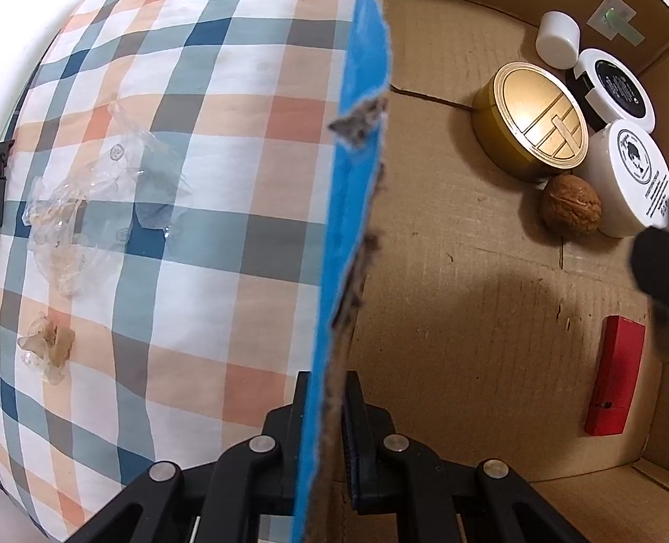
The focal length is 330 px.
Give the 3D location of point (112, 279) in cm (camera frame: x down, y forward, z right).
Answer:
(0.2, 15.2, -12.5)

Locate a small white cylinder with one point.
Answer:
(557, 39)

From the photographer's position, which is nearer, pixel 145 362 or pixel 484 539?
pixel 484 539

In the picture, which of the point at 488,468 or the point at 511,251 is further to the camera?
the point at 511,251

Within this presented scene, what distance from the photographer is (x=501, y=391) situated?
0.516 ft

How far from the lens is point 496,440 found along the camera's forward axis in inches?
6.05

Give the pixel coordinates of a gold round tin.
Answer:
[530,121]

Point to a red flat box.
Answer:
(614, 377)

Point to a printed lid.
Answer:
(630, 179)

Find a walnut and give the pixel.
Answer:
(571, 204)

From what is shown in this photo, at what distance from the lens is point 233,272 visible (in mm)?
154

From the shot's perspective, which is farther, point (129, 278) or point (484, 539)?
point (129, 278)

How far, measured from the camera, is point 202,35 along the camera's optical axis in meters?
0.169

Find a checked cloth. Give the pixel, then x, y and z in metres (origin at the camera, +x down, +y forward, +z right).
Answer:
(195,158), at (-0.064, 0.161, -0.076)

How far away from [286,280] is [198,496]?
109 mm

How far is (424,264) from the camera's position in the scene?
163 millimetres

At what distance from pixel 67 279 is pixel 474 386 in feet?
0.813

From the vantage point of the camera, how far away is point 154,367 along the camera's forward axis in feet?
0.484

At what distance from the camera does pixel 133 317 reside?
150mm

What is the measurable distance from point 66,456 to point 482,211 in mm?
313

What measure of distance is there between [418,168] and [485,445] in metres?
0.162

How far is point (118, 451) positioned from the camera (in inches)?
5.55

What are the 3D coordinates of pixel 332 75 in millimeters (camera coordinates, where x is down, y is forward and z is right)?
(-116, 167, 0)
